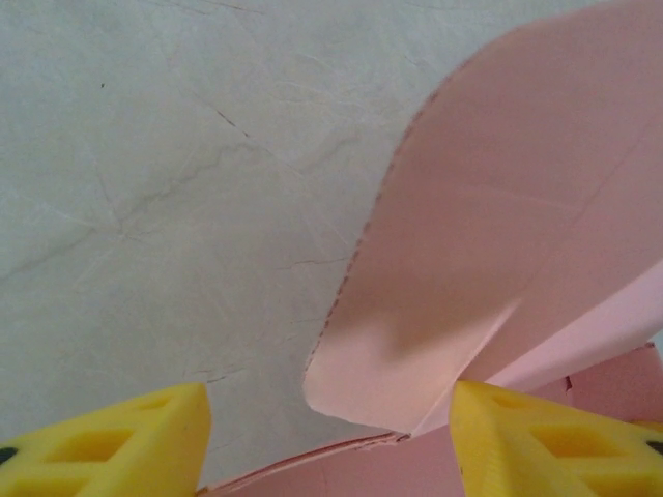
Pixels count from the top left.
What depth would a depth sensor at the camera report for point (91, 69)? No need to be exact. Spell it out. sixteen centimetres
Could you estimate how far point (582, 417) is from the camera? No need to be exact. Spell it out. seven centimetres
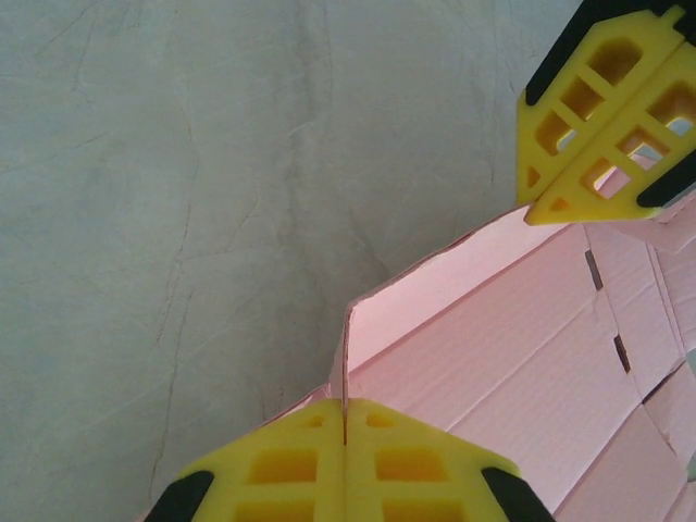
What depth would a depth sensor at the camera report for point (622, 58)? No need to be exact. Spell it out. eleven centimetres
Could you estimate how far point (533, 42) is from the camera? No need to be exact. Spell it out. thirty centimetres
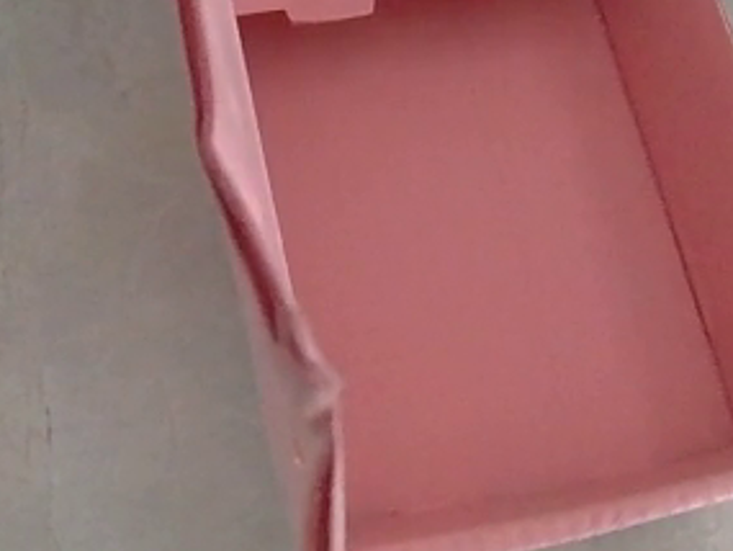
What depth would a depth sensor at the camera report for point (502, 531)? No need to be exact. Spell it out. eighteen centimetres
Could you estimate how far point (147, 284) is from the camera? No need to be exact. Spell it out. twenty-three centimetres
